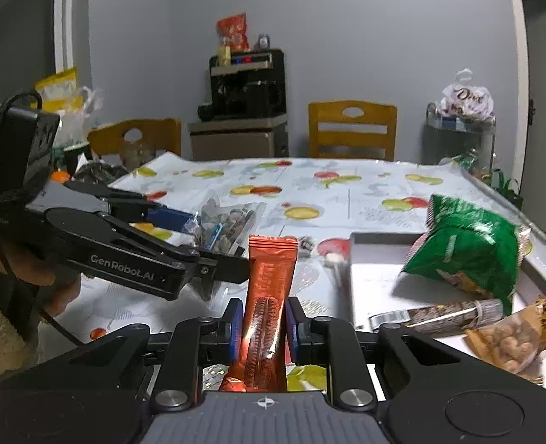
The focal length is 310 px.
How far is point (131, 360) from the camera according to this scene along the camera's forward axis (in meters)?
0.068

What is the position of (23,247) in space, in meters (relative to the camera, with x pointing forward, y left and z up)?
(0.153, 0.159, -0.015)

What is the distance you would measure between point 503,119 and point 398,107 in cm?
62.4

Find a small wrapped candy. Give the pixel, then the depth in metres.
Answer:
(265,313), 0.132 metres

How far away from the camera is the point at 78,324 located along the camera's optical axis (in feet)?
0.830

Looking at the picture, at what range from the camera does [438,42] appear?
1244mm

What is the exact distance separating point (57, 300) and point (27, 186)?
0.093 m

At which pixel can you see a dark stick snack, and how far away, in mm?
[439, 314], 218 mm

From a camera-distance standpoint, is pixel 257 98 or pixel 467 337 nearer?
pixel 467 337

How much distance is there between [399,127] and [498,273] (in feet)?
4.751

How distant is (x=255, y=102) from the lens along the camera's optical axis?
1458 mm

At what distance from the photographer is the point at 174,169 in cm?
83.8

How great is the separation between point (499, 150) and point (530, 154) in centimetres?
103.9

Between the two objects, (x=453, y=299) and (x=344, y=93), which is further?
(x=344, y=93)

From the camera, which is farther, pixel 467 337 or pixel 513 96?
pixel 513 96

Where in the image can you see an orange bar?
[269,278]

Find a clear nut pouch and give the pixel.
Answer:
(514,337)

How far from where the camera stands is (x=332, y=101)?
140.8 cm

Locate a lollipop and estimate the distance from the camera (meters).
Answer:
(332, 261), 0.346 meters

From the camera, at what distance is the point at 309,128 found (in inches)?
57.31

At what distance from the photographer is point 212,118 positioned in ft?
4.872

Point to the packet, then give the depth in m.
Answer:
[228,222], 0.219 m

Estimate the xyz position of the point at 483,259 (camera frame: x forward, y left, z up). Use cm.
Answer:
(22.0, -17.8, -3.0)
